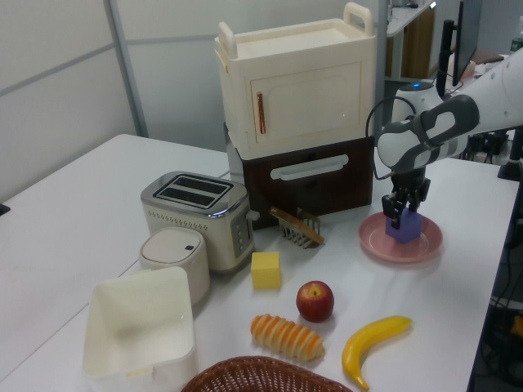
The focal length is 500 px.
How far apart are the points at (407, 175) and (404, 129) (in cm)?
22.0
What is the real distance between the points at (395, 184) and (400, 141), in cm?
23.5
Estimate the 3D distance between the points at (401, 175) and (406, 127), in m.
0.226
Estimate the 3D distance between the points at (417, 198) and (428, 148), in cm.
32.9
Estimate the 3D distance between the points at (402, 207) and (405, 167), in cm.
23.4
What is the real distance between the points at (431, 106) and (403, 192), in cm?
23.5
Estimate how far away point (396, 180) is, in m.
1.133
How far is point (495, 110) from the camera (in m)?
0.763
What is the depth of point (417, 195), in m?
1.181
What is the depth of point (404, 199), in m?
1.159
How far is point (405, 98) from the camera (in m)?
1.013
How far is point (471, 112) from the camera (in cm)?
78.3
